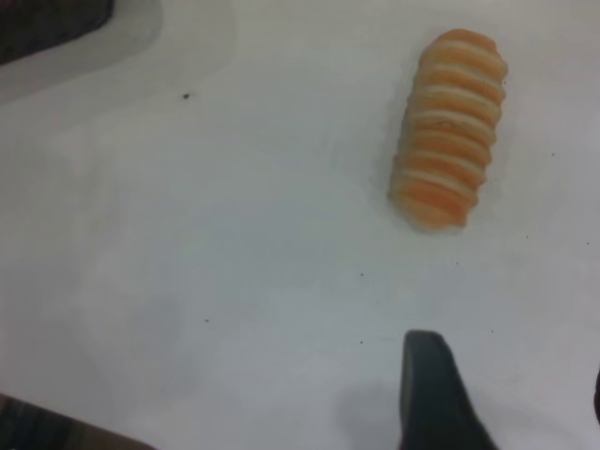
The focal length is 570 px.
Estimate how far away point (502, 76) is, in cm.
40.8
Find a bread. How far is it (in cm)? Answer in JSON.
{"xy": [449, 131], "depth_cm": 38.1}
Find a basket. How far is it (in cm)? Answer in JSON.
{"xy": [47, 22], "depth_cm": 44.5}
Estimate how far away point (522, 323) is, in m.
0.386
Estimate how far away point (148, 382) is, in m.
0.384
